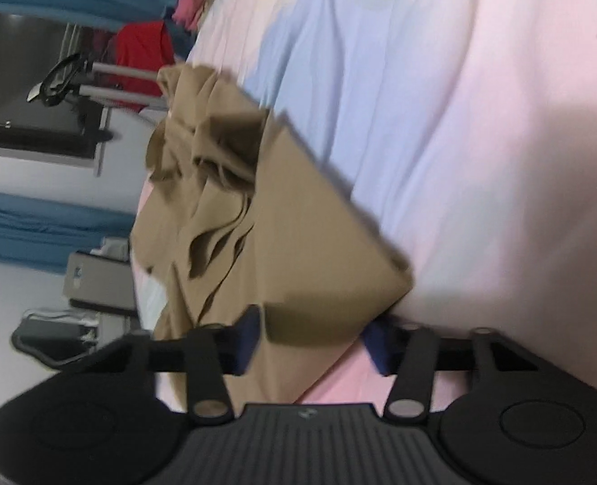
- Tell me how far into the scene the point at (491, 84) sits, measured from the camera.
- In camera coordinates, the point at (491, 84) has a depth of 0.095 m.
- The point at (328, 112) is how far from the point at (365, 207)?
- Measured in 3D, the distance from the point at (365, 207) to the point at (328, 112) is 0.063 m.
- Estimate the camera's range to the point at (290, 80).
- The point at (290, 80) is at a depth of 0.215 m.
